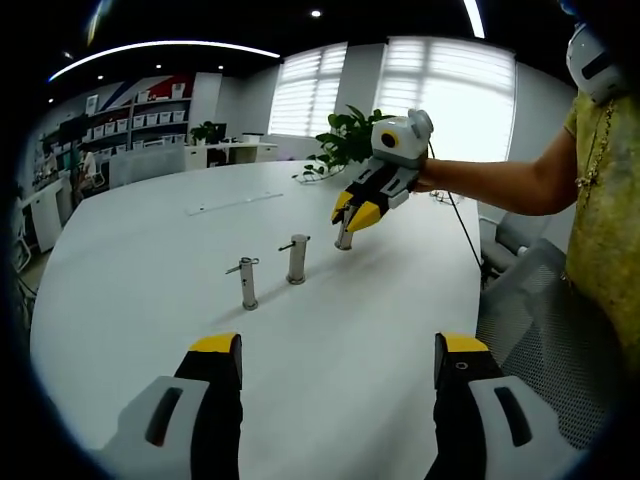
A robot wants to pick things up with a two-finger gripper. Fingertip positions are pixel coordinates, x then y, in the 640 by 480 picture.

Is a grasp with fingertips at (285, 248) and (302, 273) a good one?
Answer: Yes

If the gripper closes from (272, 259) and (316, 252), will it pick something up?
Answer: Yes

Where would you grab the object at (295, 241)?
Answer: [[277, 251], [316, 270]]

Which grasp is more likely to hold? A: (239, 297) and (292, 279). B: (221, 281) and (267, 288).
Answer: B

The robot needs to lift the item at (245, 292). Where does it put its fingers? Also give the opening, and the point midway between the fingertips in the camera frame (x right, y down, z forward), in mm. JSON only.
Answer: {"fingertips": [[215, 296], [272, 274]], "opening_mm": 70, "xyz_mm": [-95, 44, 207]}

